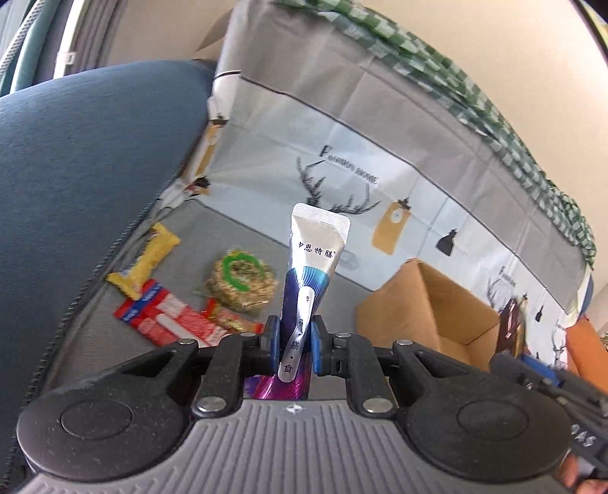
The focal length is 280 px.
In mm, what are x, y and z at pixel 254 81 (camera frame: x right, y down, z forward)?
(-77, -321, 452)

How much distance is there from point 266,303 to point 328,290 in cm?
13.8

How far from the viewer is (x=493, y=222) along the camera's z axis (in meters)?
0.619

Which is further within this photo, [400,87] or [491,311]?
[400,87]

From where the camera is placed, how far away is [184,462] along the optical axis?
0.040 m

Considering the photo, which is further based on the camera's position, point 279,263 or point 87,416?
point 279,263

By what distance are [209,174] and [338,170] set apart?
0.797 ft

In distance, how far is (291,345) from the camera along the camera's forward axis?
0.404 feet

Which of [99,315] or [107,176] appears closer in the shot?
[107,176]

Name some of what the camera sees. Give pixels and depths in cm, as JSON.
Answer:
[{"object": "silver sachet", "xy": [312, 281], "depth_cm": 13.8}]

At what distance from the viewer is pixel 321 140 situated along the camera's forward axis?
517 mm

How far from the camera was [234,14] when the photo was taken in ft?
1.173

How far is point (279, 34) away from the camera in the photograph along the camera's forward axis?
0.411 metres

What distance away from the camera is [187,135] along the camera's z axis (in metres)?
0.346

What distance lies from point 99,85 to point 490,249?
87.3cm

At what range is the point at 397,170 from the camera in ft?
1.800

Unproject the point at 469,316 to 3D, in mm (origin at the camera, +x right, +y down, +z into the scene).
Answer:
(310, 111, 426)

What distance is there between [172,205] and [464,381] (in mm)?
407
